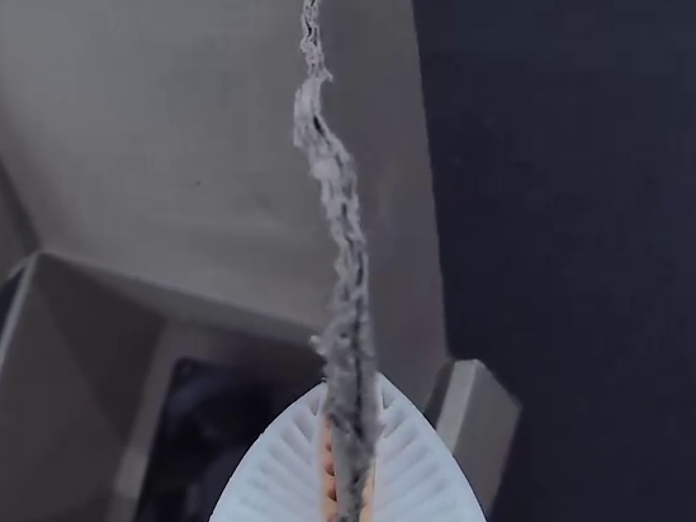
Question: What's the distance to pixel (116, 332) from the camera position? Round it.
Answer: It's roughly 0.29 meters from the lens.

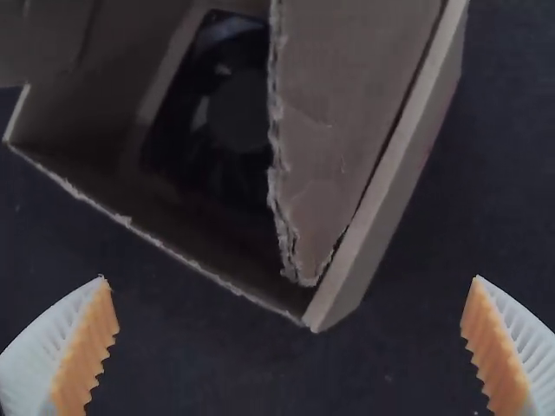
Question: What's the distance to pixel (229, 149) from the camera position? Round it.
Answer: It's roughly 0.22 meters from the lens.

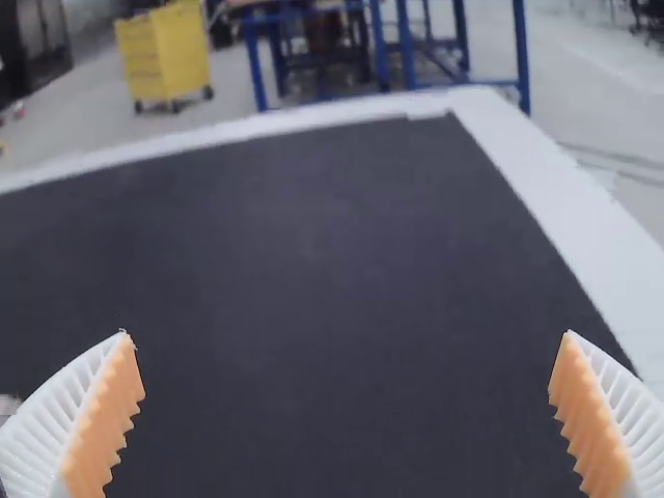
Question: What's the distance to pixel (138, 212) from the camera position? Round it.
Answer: It's roughly 0.76 meters from the lens.

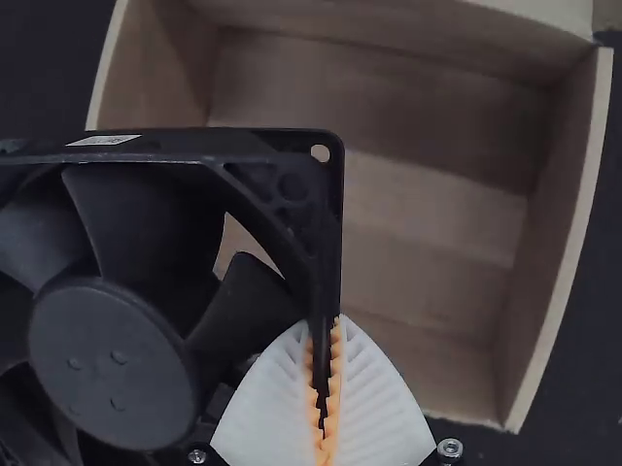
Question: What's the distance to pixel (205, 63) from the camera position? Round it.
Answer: It's roughly 0.26 meters from the lens.

